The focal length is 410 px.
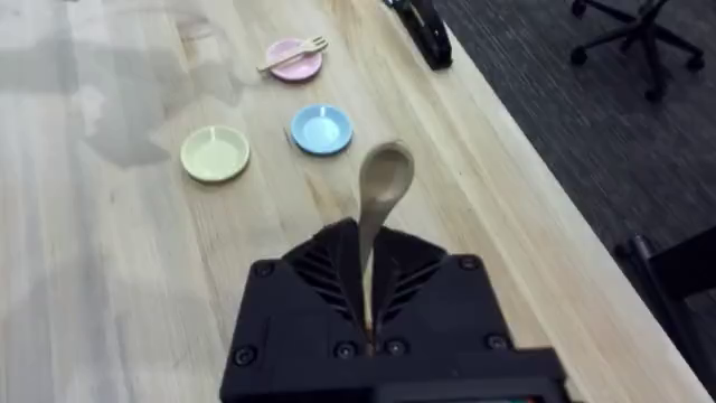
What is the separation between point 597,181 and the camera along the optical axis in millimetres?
1641

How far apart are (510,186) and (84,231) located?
1.656 feet

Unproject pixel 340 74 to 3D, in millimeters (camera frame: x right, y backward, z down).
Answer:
(-32, -592, -176)

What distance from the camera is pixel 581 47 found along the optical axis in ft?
6.318

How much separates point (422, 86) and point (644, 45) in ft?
6.136

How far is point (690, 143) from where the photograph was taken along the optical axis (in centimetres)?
180.2

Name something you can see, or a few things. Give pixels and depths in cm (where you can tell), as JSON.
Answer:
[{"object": "wooden spoon", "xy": [384, 179]}, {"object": "small wooden fork", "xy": [302, 48], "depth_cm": 58.6}]

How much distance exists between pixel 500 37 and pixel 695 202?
109.7cm

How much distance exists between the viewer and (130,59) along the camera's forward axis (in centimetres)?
56.0

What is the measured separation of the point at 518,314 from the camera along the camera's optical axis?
1.492 ft

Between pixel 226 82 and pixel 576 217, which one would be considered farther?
pixel 226 82

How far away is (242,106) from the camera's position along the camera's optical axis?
1.782 feet

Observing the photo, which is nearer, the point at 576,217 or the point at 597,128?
the point at 576,217

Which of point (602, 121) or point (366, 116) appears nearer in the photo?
point (366, 116)

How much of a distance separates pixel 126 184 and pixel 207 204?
96 millimetres

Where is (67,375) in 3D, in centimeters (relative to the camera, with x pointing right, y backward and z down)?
(-27.0, -37.4, 16.5)

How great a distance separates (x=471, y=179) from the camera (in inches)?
20.98

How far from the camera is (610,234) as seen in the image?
153.1cm
